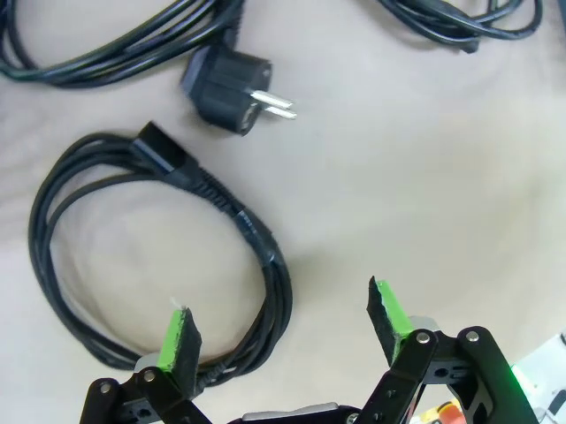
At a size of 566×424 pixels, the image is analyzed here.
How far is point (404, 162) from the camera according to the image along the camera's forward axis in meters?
0.181

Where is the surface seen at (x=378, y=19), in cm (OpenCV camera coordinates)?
(5.2, -11.0, 15.0)

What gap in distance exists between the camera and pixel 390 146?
0.177 meters

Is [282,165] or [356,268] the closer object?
[282,165]

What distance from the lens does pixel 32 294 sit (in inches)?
6.78

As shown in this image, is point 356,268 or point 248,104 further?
point 356,268

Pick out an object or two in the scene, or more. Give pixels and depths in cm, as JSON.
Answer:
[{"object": "round two-pin plug", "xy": [231, 87], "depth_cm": 12.6}]

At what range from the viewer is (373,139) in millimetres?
174

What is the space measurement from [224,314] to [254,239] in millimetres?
62

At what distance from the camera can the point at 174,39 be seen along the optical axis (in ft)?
0.422

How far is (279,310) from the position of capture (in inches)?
7.32

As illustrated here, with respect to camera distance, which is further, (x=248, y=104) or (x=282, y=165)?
(x=282, y=165)

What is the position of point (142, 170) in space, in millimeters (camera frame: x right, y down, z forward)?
(-74, -24, 155)

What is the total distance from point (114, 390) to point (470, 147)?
228 millimetres

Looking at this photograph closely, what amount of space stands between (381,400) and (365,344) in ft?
0.549

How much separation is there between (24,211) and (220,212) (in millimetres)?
129

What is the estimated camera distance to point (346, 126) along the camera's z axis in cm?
16.9

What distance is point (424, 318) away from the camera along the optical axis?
0.370 ft
